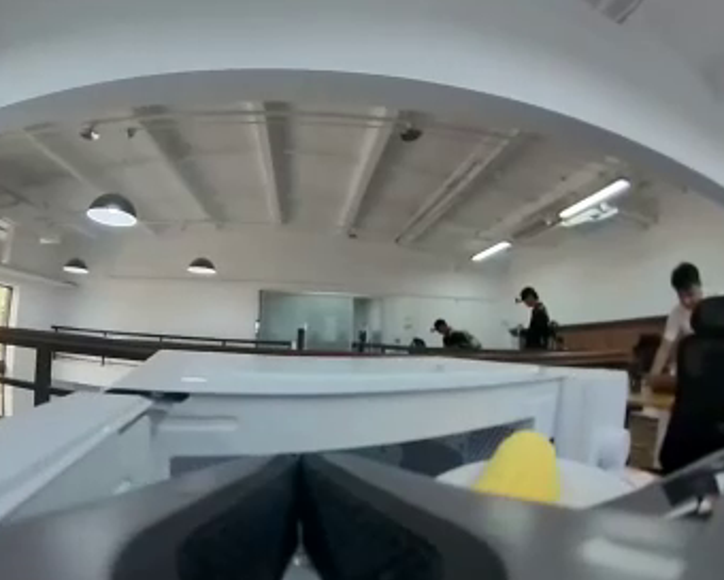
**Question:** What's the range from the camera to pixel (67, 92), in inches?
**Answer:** Close to 37.9 inches.

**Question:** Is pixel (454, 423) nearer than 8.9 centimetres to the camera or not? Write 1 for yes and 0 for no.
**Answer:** 0

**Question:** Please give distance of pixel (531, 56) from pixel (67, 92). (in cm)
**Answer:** Straight line: 230.5 centimetres.

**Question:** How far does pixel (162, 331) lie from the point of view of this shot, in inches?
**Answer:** 145.5 inches from the camera.

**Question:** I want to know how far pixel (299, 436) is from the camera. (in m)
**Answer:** About 0.152 metres from the camera.

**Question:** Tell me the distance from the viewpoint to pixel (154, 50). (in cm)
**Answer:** The depth is 104.6 centimetres.

